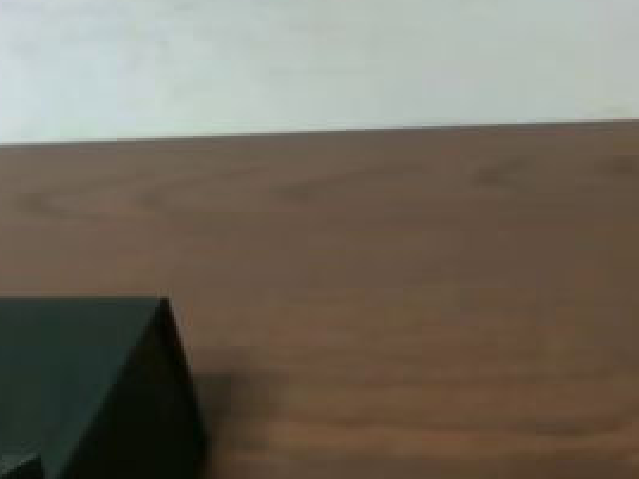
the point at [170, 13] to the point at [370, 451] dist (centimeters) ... 40.1
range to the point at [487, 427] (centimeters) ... 32.9
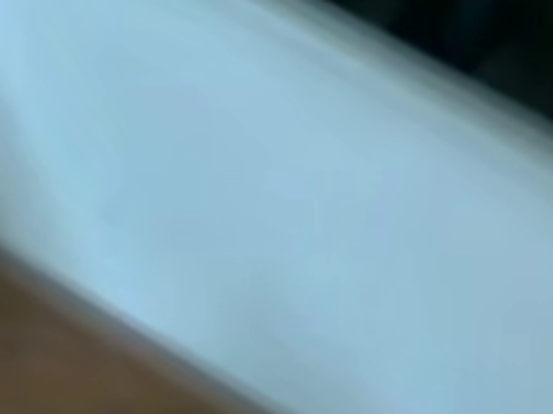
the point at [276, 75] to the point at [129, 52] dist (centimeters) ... 13.1
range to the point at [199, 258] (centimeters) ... 77.8
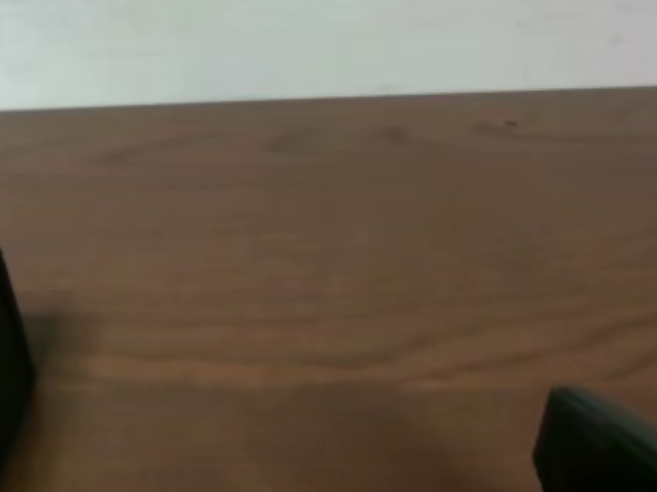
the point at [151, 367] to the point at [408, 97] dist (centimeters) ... 37.6
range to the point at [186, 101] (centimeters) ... 60.1
